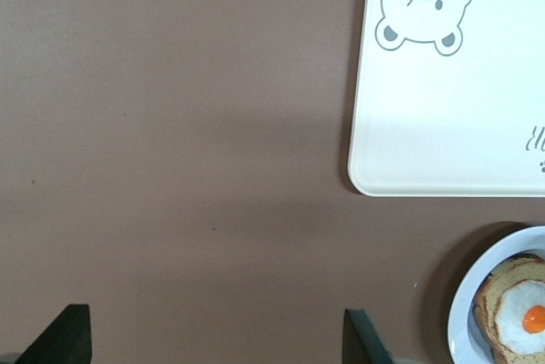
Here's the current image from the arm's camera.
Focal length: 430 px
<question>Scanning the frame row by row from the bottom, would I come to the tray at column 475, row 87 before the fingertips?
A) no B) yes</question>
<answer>A)</answer>
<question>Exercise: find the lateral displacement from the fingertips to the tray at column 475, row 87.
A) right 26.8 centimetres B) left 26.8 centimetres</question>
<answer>A)</answer>
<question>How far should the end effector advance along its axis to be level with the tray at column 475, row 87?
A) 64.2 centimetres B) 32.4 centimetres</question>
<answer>B)</answer>
